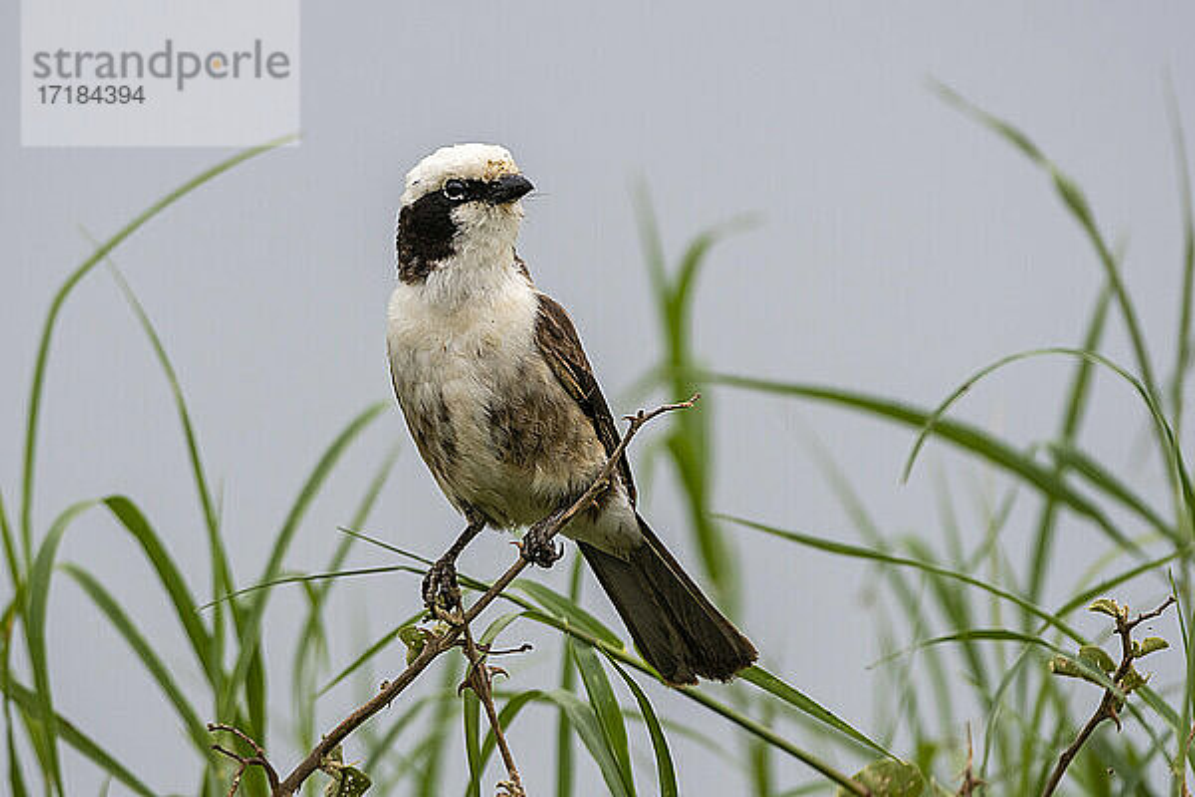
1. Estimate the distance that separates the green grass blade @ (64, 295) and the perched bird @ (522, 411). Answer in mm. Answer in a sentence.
My estimate is 155 millimeters.
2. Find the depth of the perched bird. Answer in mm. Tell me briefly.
725 millimeters or so.
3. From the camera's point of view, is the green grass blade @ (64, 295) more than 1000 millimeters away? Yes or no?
no
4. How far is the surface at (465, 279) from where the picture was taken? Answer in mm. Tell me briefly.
714 millimeters, roughly.
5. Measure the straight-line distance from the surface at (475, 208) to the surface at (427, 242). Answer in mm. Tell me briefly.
Around 24 millimeters, point to point.
